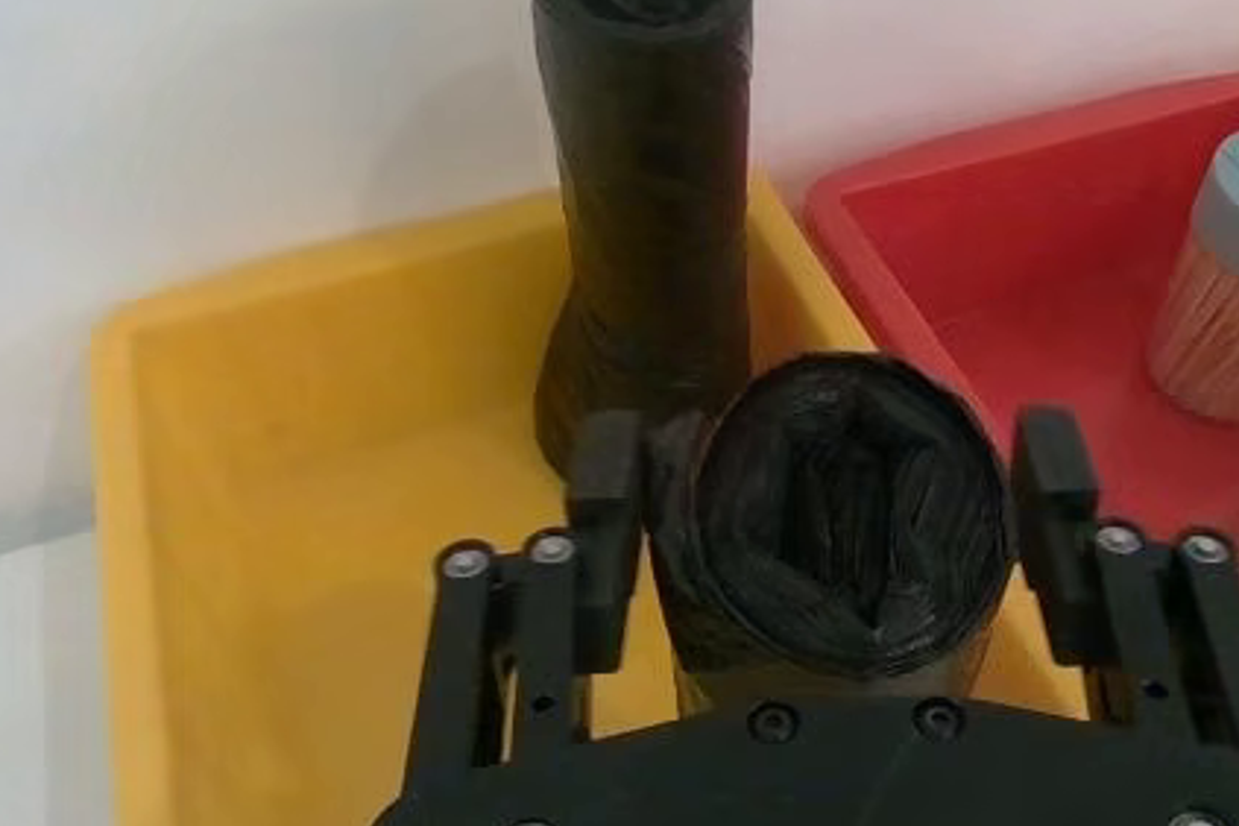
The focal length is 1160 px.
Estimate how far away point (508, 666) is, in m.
0.144
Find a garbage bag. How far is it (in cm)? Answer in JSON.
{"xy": [640, 1], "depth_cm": 23.6}
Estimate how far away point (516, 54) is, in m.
0.302
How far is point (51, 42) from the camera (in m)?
0.251
